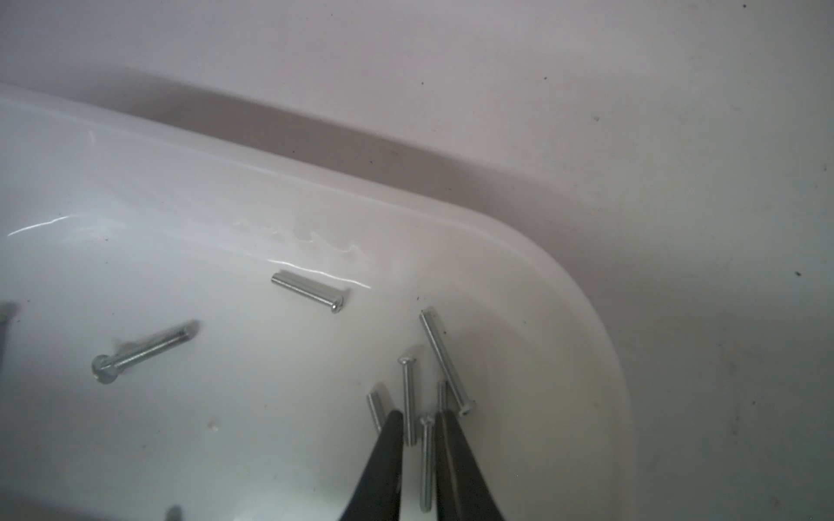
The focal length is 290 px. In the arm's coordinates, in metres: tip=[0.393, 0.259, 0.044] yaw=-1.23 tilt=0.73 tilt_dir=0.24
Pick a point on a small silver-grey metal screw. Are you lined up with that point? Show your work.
Small silver-grey metal screw: pixel (406, 361)
Where the gripper would land if it went straight down: (411, 405)
Gap right in the picture ~ -0.002 m
Gap up in the picture ~ 0.018 m
Picture right, in the arm's axes = (cos(yaw), sin(yaw)) = (cos(-1.23), sin(-1.23)) = (0.334, -0.942)
Picture up, in the arm's axes = (-sin(yaw), cos(yaw)) = (0.942, 0.334)
Move = gap right * picture right + gap up * picture up = -0.002 * (0.334, -0.942) + 0.018 * (0.942, 0.334) = (0.016, 0.008) m
Goal = tip + move = (0.393, 0.259) + (0.016, 0.008) = (0.409, 0.267) m
Distance to move = sqrt(0.016**2 + 0.008**2) = 0.018 m
Lined up (within 0.02 m)? 0.018 < 0.02, so yes
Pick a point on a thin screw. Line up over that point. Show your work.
Thin screw: pixel (282, 279)
Where the gripper would land if it went straight down: (411, 405)
Gap right in the picture ~ -0.059 m
Gap up in the picture ~ 0.050 m
Picture right, in the arm's axes = (cos(yaw), sin(yaw)) = (cos(-1.23), sin(-1.23)) = (0.334, -0.942)
Picture up, in the arm's axes = (-sin(yaw), cos(yaw)) = (0.942, 0.334)
Move = gap right * picture right + gap up * picture up = -0.059 * (0.334, -0.942) + 0.050 * (0.942, 0.334) = (0.027, 0.072) m
Goal = tip + move = (0.393, 0.259) + (0.027, 0.072) = (0.420, 0.331) m
Distance to move = sqrt(0.027**2 + 0.072**2) = 0.077 m
Already lined up (within 0.02 m)? 0.077 >= 0.02, so no
